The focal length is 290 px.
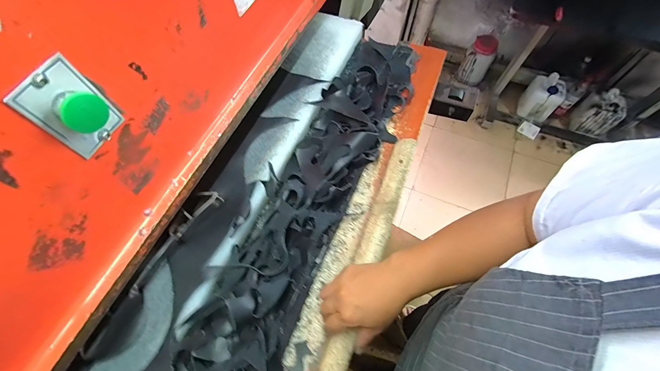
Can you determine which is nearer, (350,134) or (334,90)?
(350,134)

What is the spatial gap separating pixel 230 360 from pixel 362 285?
0.723 ft

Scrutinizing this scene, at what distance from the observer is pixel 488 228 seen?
353 millimetres

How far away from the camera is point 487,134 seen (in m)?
1.817

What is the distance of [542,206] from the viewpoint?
12.26 inches

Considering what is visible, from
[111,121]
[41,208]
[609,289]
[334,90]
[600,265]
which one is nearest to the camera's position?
[609,289]

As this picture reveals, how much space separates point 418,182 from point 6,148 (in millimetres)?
1617

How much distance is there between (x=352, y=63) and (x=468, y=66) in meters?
1.547

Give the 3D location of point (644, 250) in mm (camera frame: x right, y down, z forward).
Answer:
(196, 40, 179)

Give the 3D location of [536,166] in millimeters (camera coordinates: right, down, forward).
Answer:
(1211, -111, 1686)

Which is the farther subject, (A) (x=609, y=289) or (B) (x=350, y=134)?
(B) (x=350, y=134)

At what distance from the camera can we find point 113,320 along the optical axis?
1.312ft

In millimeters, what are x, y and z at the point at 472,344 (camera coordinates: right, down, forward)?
(117, 130, 236)

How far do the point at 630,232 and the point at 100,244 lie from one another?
520 mm

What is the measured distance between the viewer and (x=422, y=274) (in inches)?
13.75

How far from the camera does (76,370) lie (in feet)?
1.289

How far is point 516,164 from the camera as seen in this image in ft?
5.641

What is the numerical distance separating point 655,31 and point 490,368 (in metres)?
1.501

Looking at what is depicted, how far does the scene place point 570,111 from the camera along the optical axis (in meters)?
1.721

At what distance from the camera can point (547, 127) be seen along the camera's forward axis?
1.765 metres

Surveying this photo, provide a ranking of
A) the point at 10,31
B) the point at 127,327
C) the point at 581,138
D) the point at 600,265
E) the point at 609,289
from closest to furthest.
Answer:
the point at 609,289
the point at 600,265
the point at 10,31
the point at 127,327
the point at 581,138

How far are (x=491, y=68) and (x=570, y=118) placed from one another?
24.26 inches

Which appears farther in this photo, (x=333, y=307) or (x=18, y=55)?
(x=333, y=307)
